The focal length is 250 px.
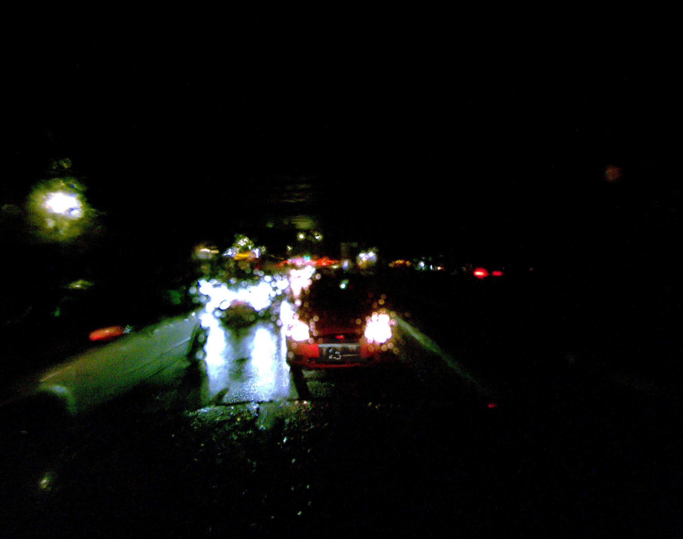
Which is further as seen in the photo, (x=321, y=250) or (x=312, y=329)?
(x=321, y=250)

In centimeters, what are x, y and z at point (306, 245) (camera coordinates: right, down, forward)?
(-1086, -764, 7783)

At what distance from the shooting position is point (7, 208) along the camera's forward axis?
9.01 m

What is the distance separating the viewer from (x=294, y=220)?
18.6 meters

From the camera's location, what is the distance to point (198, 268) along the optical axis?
70.8 feet

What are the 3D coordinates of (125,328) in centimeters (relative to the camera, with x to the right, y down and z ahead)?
(-241, 65, 279)

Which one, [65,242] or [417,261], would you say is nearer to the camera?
[65,242]

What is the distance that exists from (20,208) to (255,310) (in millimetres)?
10005

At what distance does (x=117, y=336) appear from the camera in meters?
2.53

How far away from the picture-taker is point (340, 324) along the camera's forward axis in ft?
12.4

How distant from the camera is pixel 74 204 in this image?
13003 mm

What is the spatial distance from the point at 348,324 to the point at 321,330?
419 mm

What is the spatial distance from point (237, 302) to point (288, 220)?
11283 millimetres

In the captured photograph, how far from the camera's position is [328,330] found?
11.9 ft

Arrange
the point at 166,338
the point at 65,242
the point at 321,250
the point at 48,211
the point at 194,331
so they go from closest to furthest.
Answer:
the point at 166,338, the point at 194,331, the point at 48,211, the point at 65,242, the point at 321,250

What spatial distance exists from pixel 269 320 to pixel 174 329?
4.80m

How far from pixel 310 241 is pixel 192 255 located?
53.8m

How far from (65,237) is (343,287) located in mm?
13603

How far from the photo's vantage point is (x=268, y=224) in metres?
19.9

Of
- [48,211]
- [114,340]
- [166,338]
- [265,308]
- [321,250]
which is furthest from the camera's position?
[321,250]

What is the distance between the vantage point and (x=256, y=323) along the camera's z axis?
26.3ft

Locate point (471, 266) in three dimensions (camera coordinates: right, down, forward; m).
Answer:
(23.80, -0.62, 46.67)

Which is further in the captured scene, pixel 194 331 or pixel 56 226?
pixel 56 226
